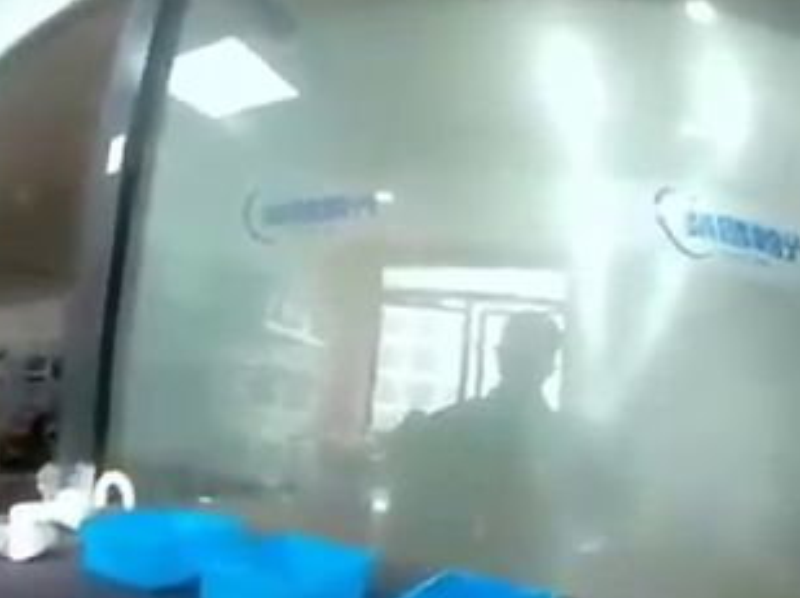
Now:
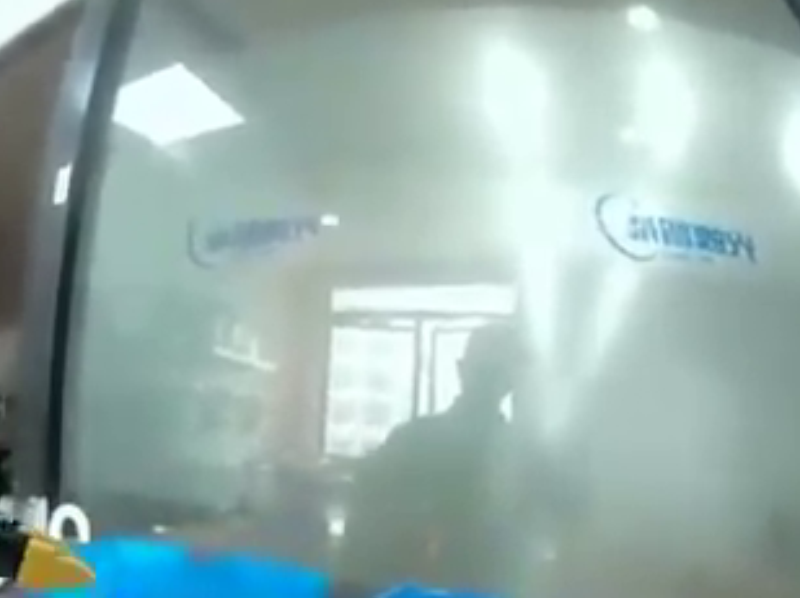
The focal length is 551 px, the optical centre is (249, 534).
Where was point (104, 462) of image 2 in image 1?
[151, 431]
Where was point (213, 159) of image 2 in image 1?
[268, 134]
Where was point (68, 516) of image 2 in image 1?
[113, 483]
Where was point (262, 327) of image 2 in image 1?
[314, 304]
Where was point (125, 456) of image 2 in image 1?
[172, 427]
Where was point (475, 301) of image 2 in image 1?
[526, 286]
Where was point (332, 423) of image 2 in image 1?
[379, 401]
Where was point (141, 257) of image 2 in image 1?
[193, 229]
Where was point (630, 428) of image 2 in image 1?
[677, 426]
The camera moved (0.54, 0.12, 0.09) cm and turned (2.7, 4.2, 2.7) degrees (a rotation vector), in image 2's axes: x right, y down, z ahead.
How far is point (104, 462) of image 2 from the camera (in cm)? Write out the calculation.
Match in image 1: (151, 431)
Lens distortion: small
Corrected for the turn = (151, 431) rotated by (-2.7, -4.2, -2.7) degrees = (105, 462)
Disparity in x = 105 - 104 = 1 px, too small to triangulate
Depth ≈ 99.7 cm
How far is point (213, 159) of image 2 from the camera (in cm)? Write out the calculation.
Match in image 1: (268, 134)
Lens distortion: too large to triangulate
Depth ≈ 79.7 cm
